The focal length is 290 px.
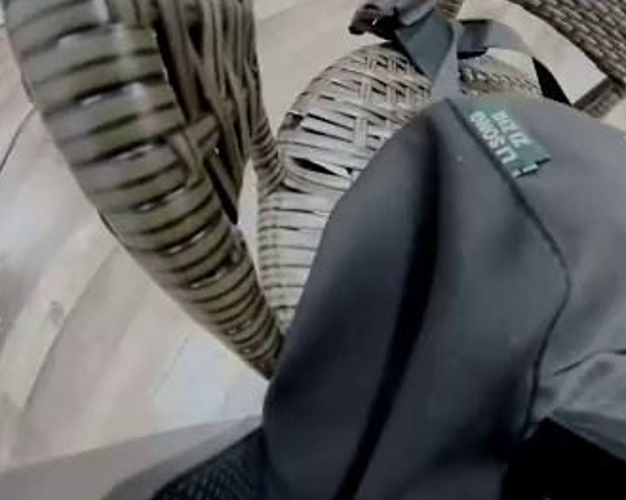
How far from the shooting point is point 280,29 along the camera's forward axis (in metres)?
0.69

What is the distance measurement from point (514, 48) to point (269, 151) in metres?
0.18

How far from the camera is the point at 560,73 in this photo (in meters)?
0.96

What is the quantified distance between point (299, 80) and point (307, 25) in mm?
240

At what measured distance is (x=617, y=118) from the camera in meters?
1.04

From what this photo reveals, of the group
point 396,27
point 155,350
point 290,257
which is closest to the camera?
point 290,257

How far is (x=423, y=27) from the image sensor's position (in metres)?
0.16

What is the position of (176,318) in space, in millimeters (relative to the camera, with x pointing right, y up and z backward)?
(-233, -109, -484)

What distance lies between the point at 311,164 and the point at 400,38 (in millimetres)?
119

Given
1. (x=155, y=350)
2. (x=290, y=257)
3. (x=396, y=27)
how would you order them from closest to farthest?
(x=290, y=257) → (x=396, y=27) → (x=155, y=350)

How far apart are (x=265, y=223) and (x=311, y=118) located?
0.195ft

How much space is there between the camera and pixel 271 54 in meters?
0.66

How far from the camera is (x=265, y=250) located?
112 mm

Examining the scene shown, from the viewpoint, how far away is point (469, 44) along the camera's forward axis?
0.507 feet

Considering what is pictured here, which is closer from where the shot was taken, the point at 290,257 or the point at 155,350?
the point at 290,257

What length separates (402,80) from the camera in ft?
0.53

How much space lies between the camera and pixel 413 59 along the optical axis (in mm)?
166

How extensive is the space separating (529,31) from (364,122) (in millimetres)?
1788

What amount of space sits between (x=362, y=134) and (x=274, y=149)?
0.05 m

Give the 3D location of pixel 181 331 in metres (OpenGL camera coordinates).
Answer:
(-0.223, -0.129, -0.478)

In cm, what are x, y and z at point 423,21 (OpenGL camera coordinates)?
(6.0, 15.3, -15.5)

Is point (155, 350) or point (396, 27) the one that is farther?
point (155, 350)

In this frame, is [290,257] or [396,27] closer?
[290,257]
